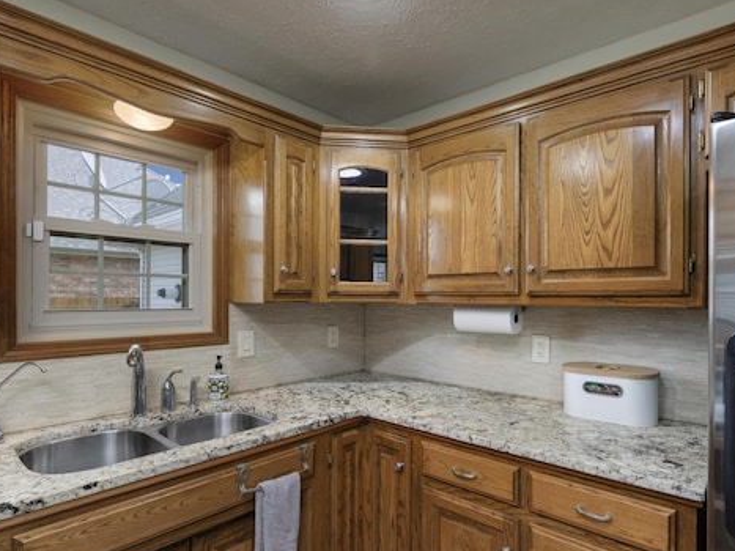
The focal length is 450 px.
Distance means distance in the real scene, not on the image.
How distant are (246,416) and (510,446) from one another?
3.57 ft

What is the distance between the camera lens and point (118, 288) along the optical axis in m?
1.97

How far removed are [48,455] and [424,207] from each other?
5.55 feet

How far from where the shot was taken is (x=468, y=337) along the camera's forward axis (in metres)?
2.28

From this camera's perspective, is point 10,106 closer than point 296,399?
Yes

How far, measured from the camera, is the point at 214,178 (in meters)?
2.20

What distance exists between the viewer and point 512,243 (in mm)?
1759

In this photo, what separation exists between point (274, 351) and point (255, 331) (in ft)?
0.50

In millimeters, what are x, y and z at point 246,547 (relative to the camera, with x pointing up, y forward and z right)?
(-906, 1506, -398)

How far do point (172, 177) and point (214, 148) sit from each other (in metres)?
0.23

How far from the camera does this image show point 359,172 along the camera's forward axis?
2203 millimetres

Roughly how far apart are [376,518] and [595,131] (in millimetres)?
1713

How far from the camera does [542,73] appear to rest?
2066 millimetres

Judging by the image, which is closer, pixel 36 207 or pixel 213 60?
pixel 36 207

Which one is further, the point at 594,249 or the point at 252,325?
the point at 252,325

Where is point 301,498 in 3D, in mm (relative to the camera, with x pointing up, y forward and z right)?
(-822, 1655, -238)

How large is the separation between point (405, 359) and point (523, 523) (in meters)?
1.26

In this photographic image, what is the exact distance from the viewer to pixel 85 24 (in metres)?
1.83

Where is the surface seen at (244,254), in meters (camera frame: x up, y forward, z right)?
(0.09, 2.11, -0.55)

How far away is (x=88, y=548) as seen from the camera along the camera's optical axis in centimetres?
118

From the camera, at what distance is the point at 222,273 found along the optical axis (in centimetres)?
219
